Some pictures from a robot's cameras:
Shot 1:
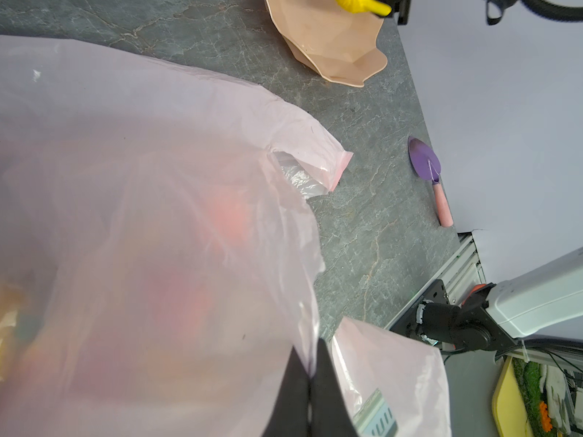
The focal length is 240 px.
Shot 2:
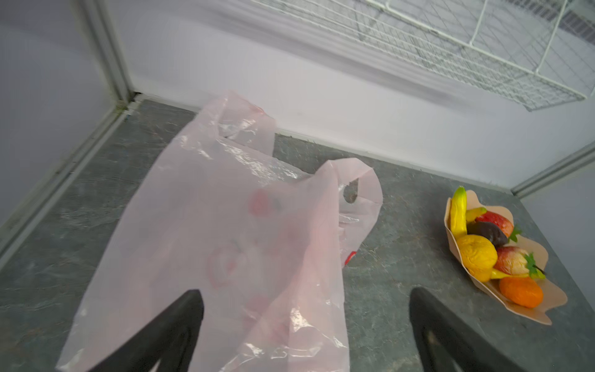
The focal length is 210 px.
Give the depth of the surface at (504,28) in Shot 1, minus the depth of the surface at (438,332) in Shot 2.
390 millimeters
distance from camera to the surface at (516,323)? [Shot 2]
415 millimeters
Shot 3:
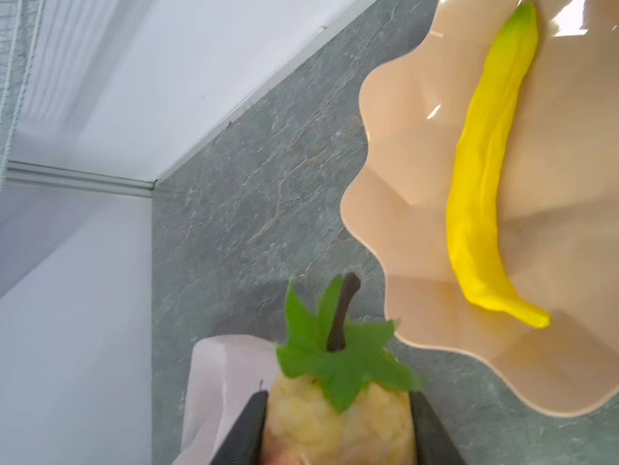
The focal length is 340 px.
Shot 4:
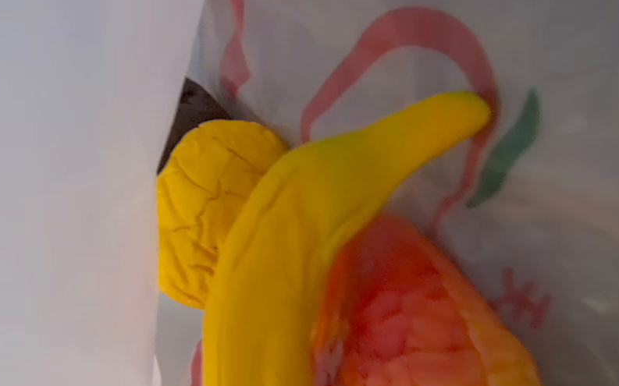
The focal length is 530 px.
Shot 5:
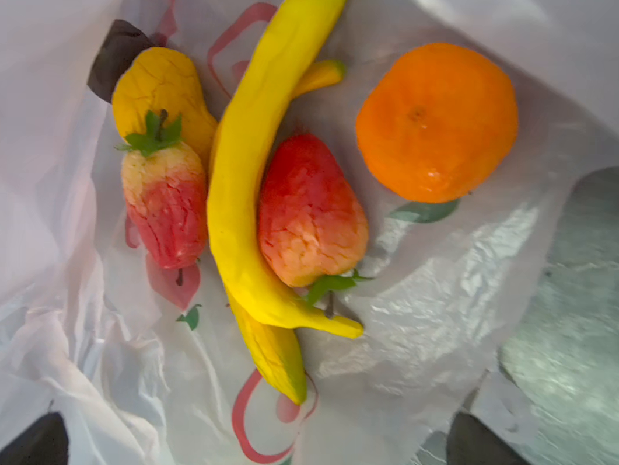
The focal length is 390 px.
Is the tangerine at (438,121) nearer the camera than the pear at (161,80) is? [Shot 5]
yes
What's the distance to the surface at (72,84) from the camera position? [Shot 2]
372 millimeters
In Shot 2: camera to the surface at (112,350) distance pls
239 millimeters
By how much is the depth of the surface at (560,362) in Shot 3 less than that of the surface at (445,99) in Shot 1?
393 millimeters
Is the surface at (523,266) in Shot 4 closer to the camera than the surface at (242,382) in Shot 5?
yes
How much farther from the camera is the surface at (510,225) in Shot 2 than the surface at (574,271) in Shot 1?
196 millimeters
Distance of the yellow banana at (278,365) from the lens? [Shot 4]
110 millimeters
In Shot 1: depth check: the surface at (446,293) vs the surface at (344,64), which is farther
the surface at (446,293)
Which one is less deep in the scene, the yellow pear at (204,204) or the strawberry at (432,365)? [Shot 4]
the strawberry
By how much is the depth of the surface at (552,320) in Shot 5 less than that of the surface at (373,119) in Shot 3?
94 millimeters
